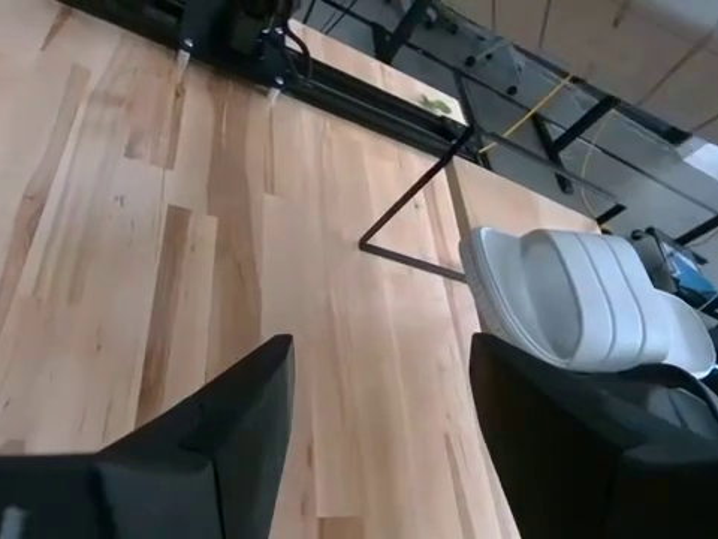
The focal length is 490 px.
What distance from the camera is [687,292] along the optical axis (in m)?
3.092

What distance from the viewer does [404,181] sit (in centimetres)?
64.0

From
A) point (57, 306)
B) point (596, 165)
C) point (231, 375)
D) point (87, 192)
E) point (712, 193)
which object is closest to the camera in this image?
point (231, 375)

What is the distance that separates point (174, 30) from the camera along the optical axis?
1.717 feet

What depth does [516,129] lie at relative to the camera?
11.280ft

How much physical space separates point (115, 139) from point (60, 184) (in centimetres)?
7.4

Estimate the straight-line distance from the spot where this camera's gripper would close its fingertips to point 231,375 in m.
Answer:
0.039

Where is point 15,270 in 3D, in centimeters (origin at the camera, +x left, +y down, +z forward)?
(23.6, 0.1, 32.1)

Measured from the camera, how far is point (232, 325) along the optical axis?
1.278 ft

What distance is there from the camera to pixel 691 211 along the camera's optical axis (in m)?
4.424

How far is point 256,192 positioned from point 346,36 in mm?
2638

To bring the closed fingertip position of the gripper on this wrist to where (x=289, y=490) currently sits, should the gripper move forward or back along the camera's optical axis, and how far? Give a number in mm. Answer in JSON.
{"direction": "forward", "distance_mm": 234}

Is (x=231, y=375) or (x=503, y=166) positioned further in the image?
(x=503, y=166)

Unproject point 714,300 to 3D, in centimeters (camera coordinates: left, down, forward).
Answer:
(-232.7, 20.2, 322.3)

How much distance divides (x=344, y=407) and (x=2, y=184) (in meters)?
0.316

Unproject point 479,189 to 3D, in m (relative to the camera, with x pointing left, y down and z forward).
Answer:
(-0.100, -0.067, 0.409)

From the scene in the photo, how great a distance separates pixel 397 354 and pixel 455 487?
12.7cm

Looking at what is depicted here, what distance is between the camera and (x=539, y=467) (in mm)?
77

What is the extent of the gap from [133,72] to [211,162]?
0.125 meters

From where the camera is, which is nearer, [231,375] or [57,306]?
[231,375]

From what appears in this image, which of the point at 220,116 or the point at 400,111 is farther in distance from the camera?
the point at 400,111

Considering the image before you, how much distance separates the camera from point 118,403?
31.3cm

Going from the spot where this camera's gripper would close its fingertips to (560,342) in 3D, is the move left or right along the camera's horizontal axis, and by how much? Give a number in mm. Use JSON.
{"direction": "right", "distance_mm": 117}

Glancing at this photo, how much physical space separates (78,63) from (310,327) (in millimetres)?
334

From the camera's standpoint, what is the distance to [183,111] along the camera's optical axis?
48.9cm

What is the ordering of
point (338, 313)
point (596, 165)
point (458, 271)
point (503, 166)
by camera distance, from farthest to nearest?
point (596, 165) → point (503, 166) → point (458, 271) → point (338, 313)

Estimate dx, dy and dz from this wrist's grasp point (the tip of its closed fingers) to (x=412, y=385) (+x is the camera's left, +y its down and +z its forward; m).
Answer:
(-0.043, 0.091, 0.350)
